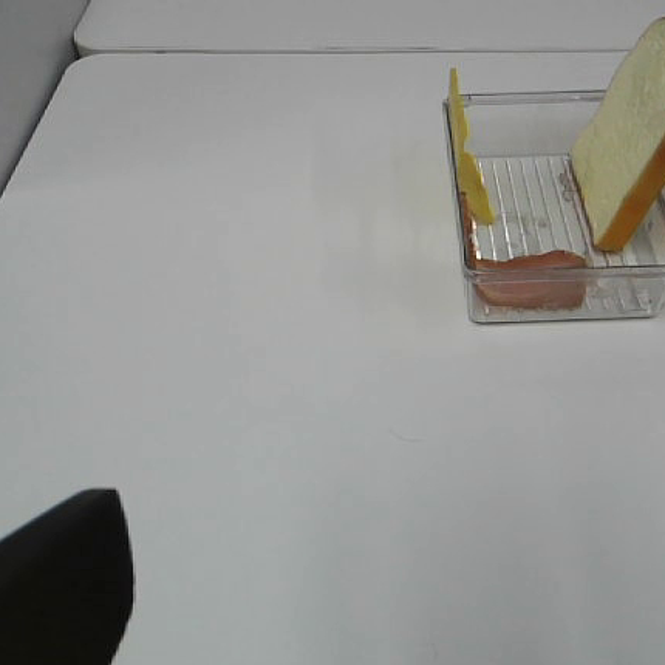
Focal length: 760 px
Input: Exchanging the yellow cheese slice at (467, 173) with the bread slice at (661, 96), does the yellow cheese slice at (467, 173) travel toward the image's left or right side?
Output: right
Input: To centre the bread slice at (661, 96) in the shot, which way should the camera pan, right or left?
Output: right
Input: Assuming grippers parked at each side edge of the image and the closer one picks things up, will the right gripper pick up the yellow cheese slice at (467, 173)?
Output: yes
